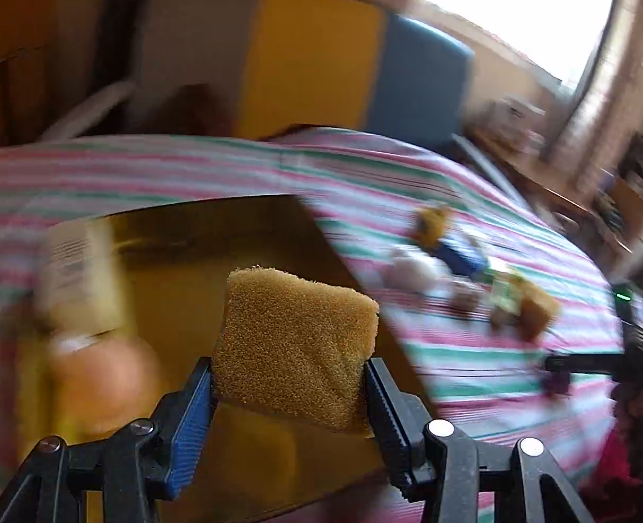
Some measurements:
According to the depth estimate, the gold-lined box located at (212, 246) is 34.8 cm from the camera.
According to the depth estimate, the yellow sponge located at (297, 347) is 11.1 cm from the camera.
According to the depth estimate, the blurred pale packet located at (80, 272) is 21.1 cm from the camera.
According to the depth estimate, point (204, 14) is 74.6 cm from the camera.
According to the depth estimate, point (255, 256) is 35.4 cm from the camera.
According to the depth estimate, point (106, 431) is 16.7 cm from the camera.
